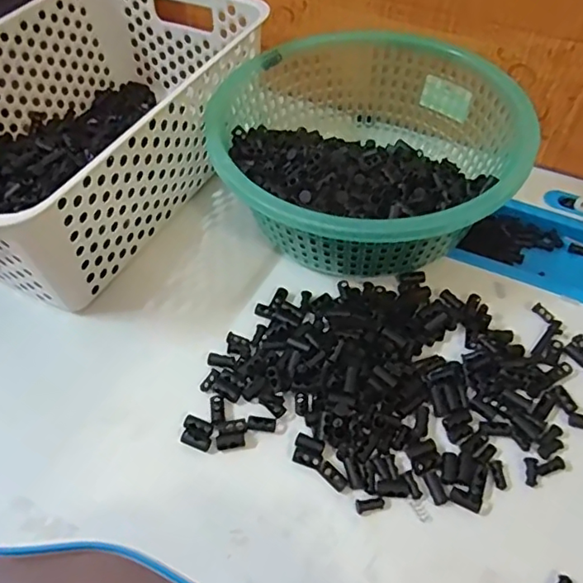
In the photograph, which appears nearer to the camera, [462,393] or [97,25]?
[462,393]

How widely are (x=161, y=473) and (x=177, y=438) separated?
23 mm

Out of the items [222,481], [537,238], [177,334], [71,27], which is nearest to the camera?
[222,481]

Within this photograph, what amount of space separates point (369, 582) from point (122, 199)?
0.952ft

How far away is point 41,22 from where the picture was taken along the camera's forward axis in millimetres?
498

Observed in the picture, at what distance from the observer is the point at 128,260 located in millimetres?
426

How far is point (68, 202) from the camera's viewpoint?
0.337 meters

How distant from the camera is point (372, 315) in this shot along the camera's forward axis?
38.9 centimetres

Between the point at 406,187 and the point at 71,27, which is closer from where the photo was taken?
the point at 406,187

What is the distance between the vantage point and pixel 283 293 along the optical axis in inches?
16.25

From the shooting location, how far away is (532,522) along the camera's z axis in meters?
0.313

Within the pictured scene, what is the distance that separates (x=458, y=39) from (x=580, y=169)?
164mm

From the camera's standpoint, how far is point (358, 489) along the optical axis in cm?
32.3

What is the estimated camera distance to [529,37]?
1.450 ft

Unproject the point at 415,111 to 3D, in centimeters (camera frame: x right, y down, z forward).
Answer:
(11.5, -16.7, 50.8)

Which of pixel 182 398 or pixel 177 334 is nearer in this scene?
pixel 182 398

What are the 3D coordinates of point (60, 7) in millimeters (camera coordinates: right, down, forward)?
(-215, -266, 511)

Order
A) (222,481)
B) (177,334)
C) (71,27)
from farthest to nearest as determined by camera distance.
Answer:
(71,27)
(177,334)
(222,481)

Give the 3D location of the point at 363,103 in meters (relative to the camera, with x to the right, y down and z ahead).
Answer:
(0.069, -0.180, 0.525)

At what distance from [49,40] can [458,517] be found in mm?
523

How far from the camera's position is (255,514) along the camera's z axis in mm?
319

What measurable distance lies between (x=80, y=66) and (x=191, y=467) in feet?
1.380

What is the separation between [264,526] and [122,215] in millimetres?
232
